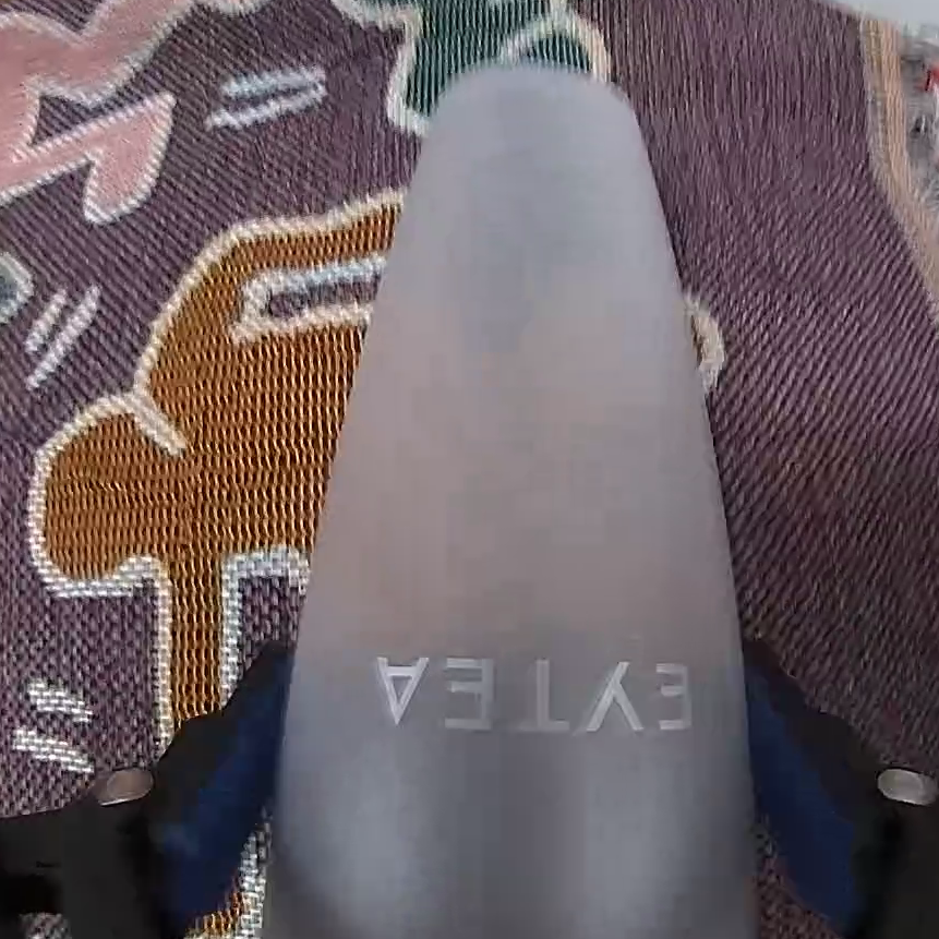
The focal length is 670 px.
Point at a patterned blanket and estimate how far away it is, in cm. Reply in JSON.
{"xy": [806, 271], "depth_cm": 18.1}
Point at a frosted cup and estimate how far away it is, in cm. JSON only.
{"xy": [512, 554], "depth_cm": 9.2}
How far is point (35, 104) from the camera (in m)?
0.18
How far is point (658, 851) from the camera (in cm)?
7.3
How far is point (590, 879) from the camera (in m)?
0.07
